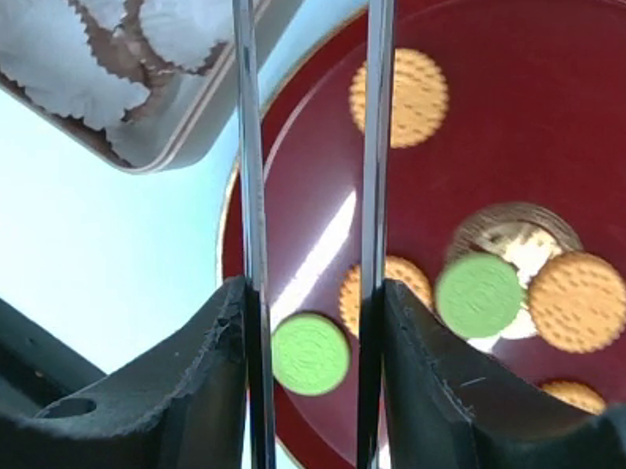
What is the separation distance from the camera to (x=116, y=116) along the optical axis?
315mm

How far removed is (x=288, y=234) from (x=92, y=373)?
0.150 meters

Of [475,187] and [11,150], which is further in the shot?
[11,150]

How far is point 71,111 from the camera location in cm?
30.9

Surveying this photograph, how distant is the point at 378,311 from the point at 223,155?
0.218m

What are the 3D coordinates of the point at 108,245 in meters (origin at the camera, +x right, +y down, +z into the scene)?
(-0.116, 0.006, 0.353)

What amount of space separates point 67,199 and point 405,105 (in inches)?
7.74

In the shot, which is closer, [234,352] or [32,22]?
[234,352]

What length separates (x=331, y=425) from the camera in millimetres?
344

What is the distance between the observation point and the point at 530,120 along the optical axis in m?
0.304

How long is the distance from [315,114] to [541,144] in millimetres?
115

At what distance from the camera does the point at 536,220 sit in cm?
31.1

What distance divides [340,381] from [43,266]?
0.184 m

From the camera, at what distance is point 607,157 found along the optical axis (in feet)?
0.989

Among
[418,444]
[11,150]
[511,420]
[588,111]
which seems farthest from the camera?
[11,150]

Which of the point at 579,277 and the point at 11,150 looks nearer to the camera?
the point at 579,277

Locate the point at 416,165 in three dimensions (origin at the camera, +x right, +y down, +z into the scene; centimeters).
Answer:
(5.3, -3.6, 31.6)

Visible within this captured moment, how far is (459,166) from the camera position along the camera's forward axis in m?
0.313

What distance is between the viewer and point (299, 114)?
319 millimetres

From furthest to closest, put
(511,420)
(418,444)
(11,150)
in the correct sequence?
(11,150)
(418,444)
(511,420)

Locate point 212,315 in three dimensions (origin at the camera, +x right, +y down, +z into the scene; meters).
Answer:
(-0.019, 0.015, 0.115)

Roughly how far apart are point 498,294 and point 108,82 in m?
0.227

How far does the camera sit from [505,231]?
12.38 inches
